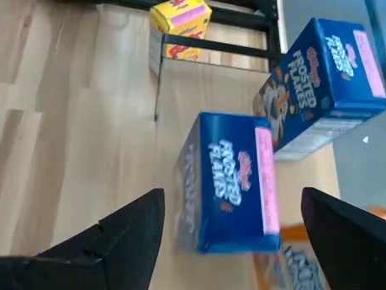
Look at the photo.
How far in the gripper's pointing direction does the blue cereal box near x=226, y=182 lie beyond the fingertips? Answer: 0.9 in
